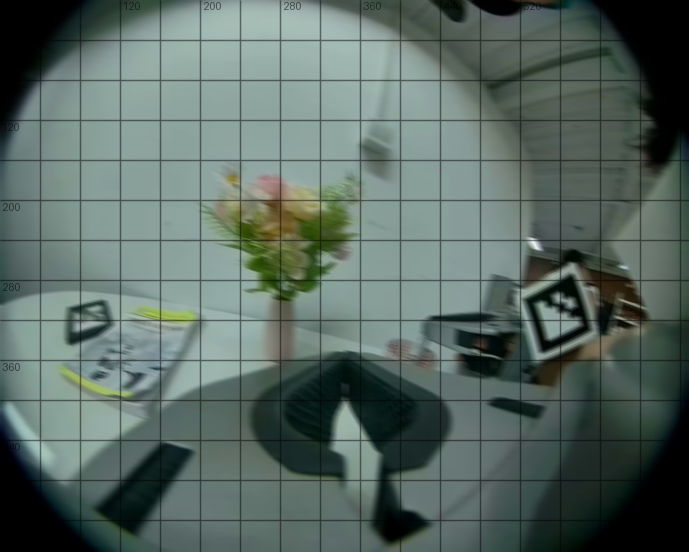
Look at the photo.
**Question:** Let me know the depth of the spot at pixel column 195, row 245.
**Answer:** 335 mm

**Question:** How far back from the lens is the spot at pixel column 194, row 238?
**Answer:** 331 mm

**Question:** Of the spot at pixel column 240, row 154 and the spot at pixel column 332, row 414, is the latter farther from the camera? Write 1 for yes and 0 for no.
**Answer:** 0

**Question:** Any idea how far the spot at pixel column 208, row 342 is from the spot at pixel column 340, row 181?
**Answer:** 520 mm

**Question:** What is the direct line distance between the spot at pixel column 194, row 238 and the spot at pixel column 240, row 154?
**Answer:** 250 mm

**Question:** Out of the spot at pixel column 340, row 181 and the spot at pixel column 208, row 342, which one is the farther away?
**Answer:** The spot at pixel column 340, row 181

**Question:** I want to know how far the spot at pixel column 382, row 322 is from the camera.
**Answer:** 586 mm

